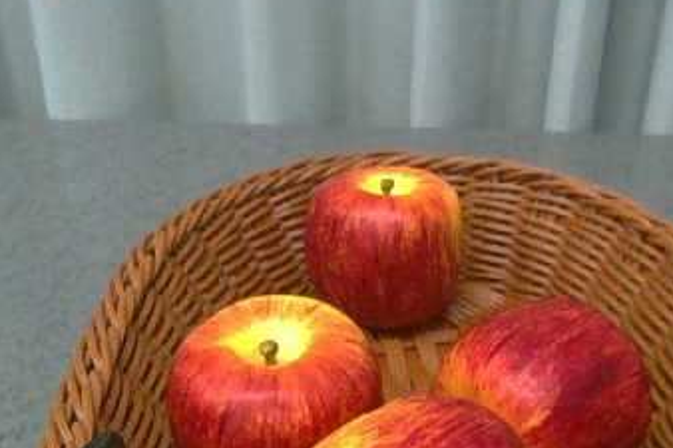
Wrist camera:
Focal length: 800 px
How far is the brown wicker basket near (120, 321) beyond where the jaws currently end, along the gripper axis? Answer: Around 155 mm
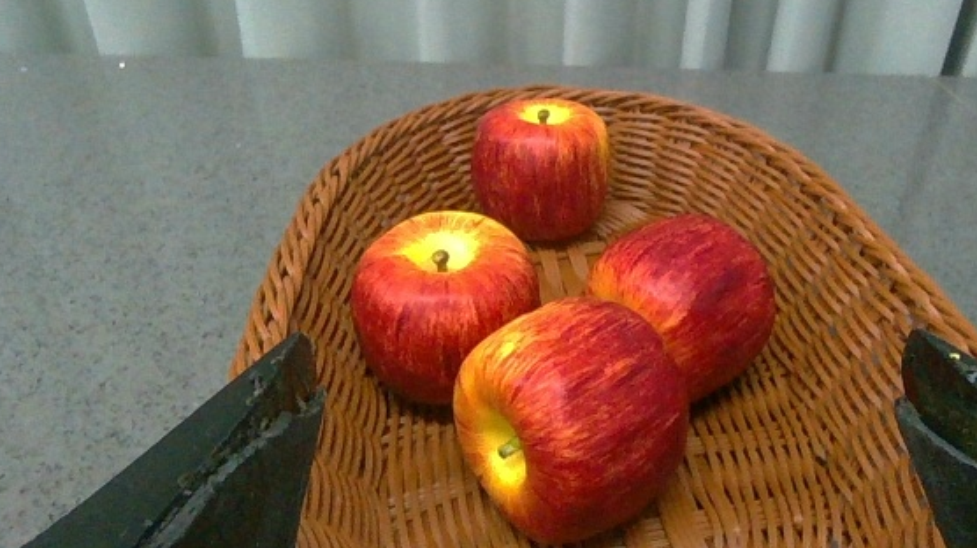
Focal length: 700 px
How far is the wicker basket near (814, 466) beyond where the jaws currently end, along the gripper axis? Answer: Around 90 mm
